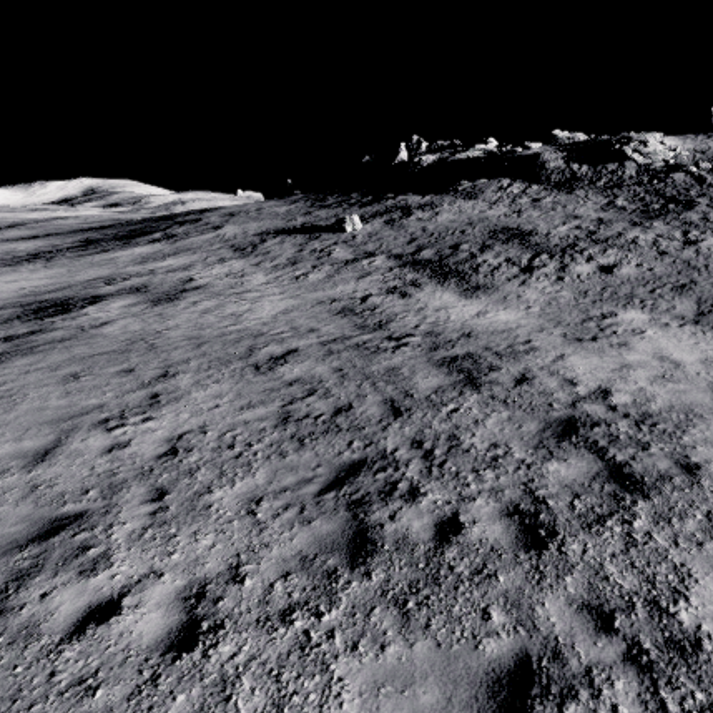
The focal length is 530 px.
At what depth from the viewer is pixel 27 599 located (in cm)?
554

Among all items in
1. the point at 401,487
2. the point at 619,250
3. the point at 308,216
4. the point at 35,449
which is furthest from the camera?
the point at 308,216

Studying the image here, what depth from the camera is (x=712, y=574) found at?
5.84m

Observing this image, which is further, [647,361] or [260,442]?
[647,361]

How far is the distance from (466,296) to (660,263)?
8.58 metres

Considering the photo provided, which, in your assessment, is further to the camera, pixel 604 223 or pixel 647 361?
pixel 604 223

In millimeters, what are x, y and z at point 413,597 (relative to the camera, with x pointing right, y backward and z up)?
(607, -5590, -2603)

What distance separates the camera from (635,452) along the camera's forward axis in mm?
8519

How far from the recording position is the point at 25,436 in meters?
9.42

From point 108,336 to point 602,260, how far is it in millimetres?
19875

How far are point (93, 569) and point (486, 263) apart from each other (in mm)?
21937

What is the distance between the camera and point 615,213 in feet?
107

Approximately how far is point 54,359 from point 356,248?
19.9 m

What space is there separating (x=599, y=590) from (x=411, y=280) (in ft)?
60.8

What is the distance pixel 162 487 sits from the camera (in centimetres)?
775

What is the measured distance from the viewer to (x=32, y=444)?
912cm

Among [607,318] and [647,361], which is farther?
[607,318]

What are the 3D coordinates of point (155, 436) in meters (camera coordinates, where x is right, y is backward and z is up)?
(-3.61, -9.42, -1.45)

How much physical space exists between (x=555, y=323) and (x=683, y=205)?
22.8 meters

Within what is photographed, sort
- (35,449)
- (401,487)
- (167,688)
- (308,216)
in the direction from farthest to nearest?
1. (308,216)
2. (35,449)
3. (401,487)
4. (167,688)

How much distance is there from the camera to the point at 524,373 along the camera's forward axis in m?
12.1

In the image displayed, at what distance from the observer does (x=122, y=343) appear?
1517 cm

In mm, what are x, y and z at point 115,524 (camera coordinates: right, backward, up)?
(-3183, -6853, -2225)
